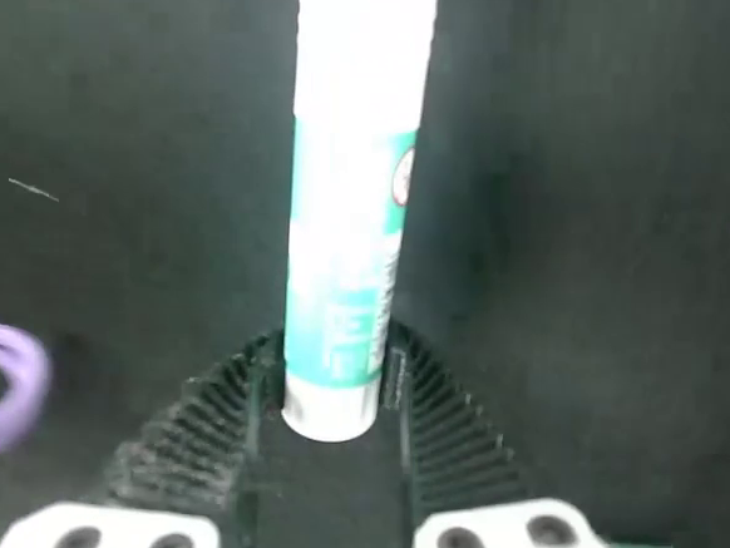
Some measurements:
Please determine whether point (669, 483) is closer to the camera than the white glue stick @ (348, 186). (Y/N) N
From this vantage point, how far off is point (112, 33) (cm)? Around 15.9 centimetres.
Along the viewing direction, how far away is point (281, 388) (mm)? Approximately 128 millimetres.
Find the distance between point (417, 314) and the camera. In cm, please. I'd estimate 17.7 centimetres.
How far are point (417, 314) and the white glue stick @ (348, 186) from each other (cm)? I'd say 8.1 centimetres.
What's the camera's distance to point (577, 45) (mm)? About 149 millimetres from the camera.
